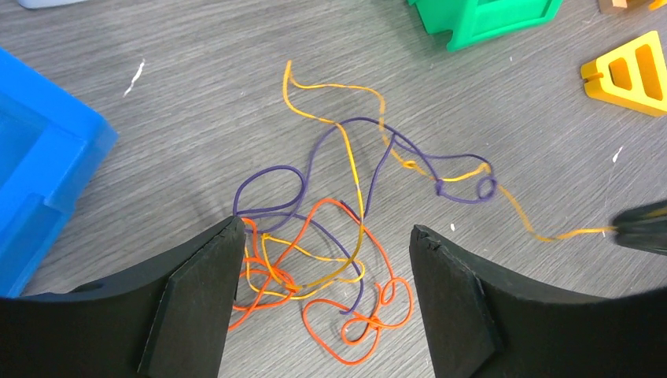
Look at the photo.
side-to-side offset of the yellow triangle at pixel (624, 76) from fingertips Answer: right 31.4 centimeters
What's the left-right separation from the fingertips to the blue bin at pixel (59, 138)? Answer: left 10.6 centimeters
Give the along-axis distance from the fingertip plane to the yellow triangle at pixel (624, 76). Answer: about 24.0 centimeters
In the approach direction, what's the distance between the fingertips and the blue bin at pixel (59, 138)? Answer: about 2.0 centimeters
